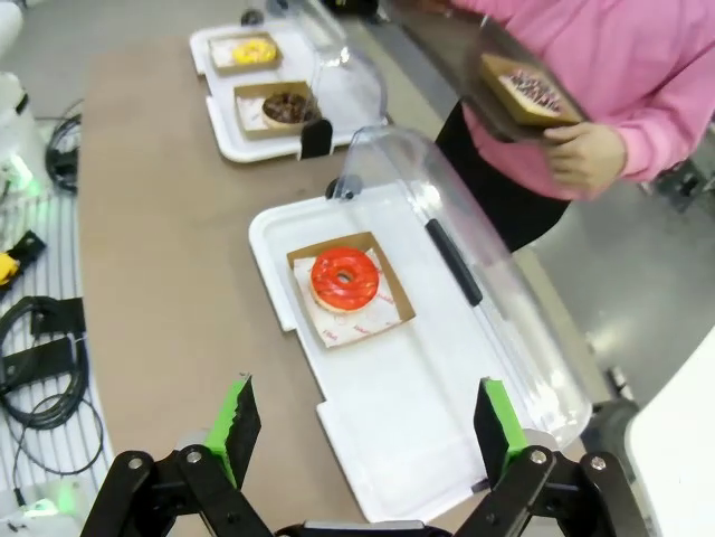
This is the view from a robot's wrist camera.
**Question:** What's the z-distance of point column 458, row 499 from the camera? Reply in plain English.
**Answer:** 418 millimeters or so.

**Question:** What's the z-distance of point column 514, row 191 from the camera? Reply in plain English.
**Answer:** 823 millimeters or so.

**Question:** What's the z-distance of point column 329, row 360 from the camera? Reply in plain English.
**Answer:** 493 millimeters or so.

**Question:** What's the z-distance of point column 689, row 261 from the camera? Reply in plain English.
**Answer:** 2311 millimeters or so.

